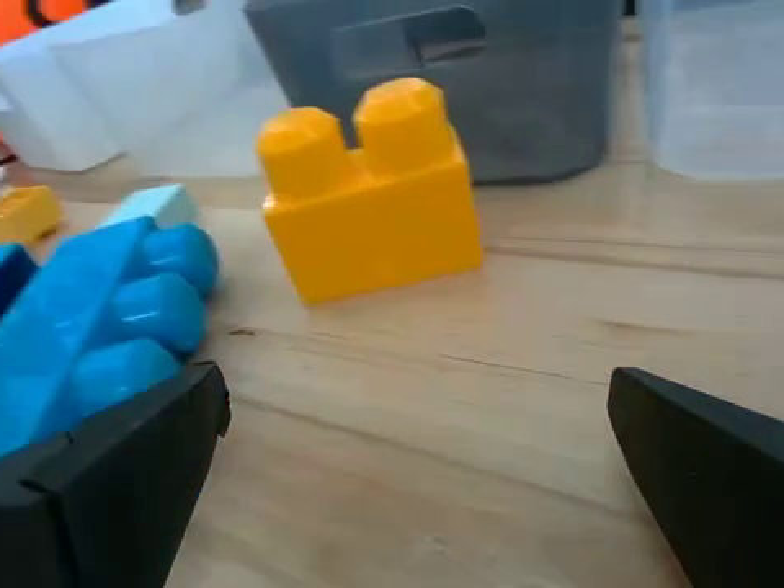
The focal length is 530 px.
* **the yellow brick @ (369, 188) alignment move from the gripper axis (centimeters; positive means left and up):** (1.0, 3.0)
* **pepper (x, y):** Not visible.
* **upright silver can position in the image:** Upright silver can not visible.
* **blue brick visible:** YES.
